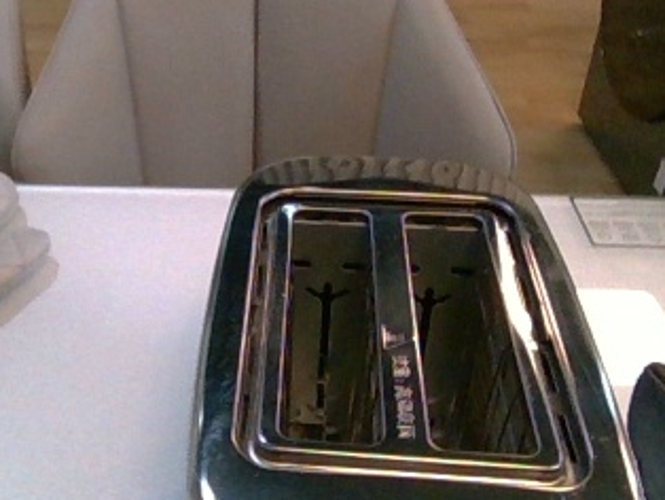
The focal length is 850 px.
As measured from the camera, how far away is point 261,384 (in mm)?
313

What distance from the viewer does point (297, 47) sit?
0.881 m

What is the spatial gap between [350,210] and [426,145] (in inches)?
18.73

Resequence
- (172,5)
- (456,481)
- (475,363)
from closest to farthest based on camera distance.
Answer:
(456,481) → (475,363) → (172,5)

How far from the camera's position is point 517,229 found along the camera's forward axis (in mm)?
406

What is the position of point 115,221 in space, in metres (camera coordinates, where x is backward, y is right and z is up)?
(-0.713, -0.188, 0.025)

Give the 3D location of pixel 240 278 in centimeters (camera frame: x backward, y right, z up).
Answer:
(-36.6, -4.0, -1.2)

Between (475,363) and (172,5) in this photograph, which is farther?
(172,5)

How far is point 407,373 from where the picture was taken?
32.4 centimetres

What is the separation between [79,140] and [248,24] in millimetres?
219

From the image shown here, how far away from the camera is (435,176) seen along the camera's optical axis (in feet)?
1.412

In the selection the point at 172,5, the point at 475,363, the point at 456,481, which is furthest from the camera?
the point at 172,5

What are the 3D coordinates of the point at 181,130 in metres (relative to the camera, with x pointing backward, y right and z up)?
(-0.885, -0.162, 0.128)

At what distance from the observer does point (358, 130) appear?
0.910 m

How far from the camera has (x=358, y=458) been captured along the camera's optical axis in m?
0.289

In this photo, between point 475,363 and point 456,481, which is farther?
point 475,363

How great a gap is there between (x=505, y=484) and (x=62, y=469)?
315mm

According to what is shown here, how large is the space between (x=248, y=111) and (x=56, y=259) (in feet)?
1.039

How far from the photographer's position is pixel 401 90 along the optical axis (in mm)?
878

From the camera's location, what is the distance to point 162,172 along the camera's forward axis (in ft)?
2.929

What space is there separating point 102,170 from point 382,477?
0.629 metres
